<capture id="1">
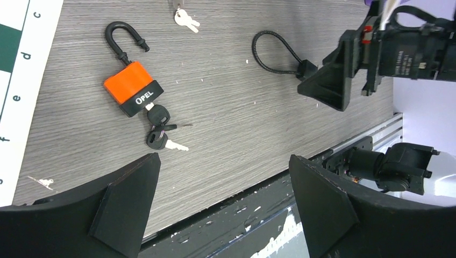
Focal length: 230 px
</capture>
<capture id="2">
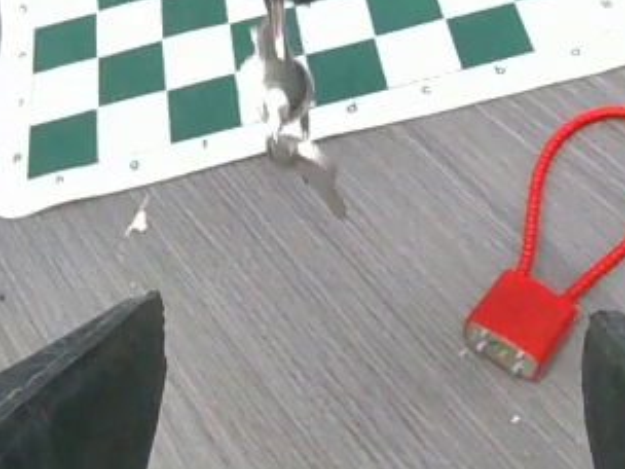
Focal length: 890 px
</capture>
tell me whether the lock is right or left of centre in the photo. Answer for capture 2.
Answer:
Right.
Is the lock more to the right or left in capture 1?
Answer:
Left.
